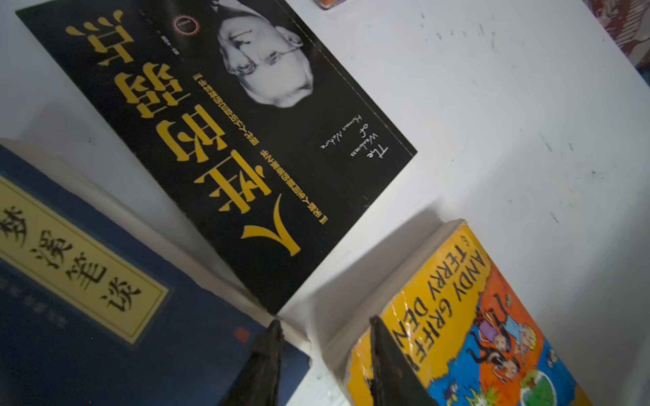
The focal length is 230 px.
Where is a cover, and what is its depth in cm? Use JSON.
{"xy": [233, 105], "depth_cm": 15.1}
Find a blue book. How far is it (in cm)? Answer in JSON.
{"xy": [116, 333], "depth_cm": 11.5}
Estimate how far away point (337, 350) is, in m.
0.134
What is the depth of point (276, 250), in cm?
13.5
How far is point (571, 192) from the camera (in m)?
0.223
